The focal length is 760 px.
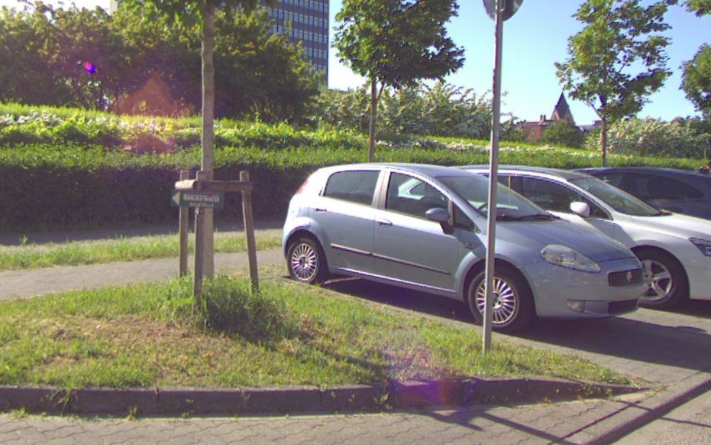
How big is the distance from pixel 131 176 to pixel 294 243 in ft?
21.2

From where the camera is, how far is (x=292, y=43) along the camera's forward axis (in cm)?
3853

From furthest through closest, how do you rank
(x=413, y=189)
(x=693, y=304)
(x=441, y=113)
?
(x=441, y=113)
(x=693, y=304)
(x=413, y=189)

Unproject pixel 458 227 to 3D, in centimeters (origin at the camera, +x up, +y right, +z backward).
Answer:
(-4, 98, -778)

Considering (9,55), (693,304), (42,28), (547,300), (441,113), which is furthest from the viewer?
(441,113)

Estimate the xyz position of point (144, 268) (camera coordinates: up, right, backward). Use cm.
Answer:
(-54, -253, -886)

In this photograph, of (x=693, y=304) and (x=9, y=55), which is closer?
(x=693, y=304)

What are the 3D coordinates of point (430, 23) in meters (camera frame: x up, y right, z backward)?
(3.21, 1.22, -12.98)

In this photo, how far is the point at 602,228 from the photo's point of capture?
803 cm

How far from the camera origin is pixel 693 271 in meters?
9.10

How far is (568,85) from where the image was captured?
21728 millimetres

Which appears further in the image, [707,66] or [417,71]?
[707,66]

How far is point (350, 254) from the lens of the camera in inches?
343

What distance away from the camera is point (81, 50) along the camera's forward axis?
27733 mm

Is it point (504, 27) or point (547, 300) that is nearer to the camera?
point (504, 27)

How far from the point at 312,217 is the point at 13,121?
11508mm

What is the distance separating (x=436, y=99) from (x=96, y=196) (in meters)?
37.6

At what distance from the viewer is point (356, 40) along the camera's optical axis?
1447 cm

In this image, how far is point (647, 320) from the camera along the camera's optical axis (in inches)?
328

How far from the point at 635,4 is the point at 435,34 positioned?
11008 mm

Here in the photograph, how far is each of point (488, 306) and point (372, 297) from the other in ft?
4.02

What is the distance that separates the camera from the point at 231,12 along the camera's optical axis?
5894 millimetres

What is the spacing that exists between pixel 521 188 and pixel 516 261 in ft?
4.49
